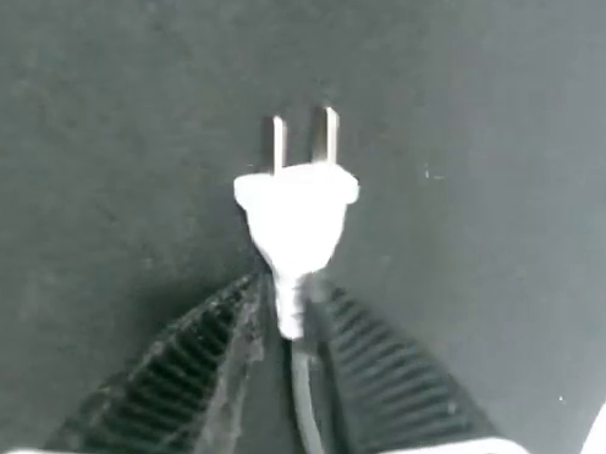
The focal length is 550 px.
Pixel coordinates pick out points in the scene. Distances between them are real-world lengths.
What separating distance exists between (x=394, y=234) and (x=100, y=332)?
0.258 ft

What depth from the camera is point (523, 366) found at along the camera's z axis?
215mm

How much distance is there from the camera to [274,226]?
120mm

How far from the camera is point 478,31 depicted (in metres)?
0.148

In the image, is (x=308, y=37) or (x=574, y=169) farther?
(x=574, y=169)

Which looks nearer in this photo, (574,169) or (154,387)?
(154,387)

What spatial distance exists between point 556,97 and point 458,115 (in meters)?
0.048

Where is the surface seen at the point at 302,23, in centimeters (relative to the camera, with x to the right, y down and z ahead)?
(0.0, -4.2, 11.4)

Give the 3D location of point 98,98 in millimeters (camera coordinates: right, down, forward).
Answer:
(-35, -22, 95)

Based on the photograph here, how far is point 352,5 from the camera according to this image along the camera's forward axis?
0.392 ft

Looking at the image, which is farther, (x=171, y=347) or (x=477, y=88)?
(x=477, y=88)

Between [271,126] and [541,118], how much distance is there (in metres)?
0.103

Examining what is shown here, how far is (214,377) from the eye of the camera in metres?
0.093

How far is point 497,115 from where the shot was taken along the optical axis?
0.163 meters

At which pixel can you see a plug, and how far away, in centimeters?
[297,206], 11.9 centimeters

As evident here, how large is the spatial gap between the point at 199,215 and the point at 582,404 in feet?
0.746

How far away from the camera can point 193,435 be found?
8.3 cm

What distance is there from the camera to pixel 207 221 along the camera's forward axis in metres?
0.114
